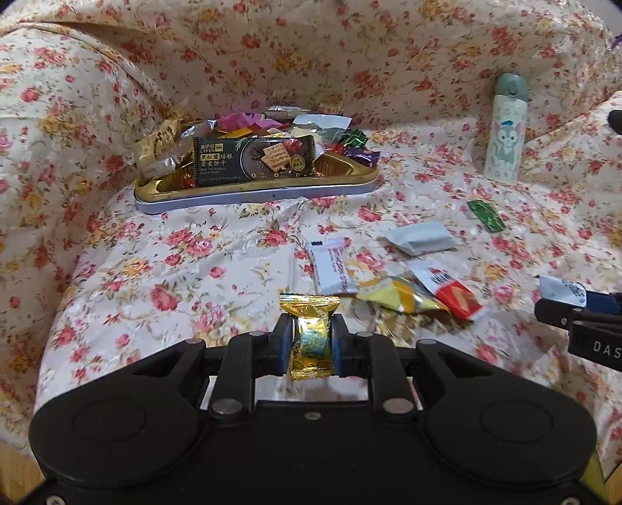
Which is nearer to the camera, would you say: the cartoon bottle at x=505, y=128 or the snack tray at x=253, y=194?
The nearer one is the snack tray.

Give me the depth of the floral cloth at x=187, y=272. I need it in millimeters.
Roughly 244 millimeters from the viewpoint.

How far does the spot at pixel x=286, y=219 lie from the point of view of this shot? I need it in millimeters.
303 millimeters, roughly.

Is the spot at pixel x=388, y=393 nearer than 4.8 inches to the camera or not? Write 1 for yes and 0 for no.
1

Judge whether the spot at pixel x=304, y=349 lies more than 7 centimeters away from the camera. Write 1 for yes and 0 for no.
1

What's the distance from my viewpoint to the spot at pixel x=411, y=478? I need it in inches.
The spot at pixel x=411, y=478 sits about 1.5 inches away.

